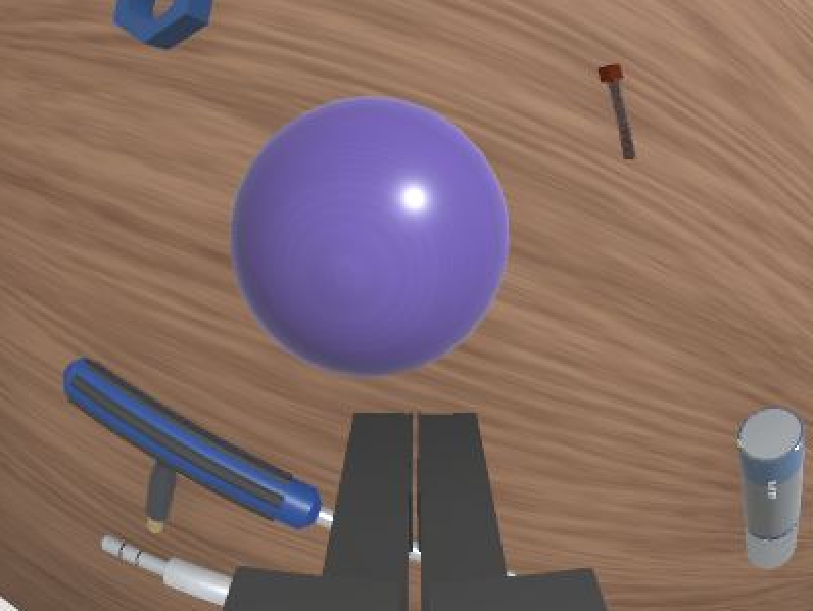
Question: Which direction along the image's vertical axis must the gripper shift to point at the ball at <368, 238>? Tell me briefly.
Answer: Direction: up.

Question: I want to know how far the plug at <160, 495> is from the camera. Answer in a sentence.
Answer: It's roughly 0.106 m from the lens.

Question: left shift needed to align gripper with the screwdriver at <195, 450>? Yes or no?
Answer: yes

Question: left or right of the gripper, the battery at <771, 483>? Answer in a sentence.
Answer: Pretty sure it's right.

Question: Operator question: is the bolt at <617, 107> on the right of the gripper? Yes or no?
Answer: yes

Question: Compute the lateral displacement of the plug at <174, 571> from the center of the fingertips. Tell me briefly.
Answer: Approximately 0.086 m to the left.

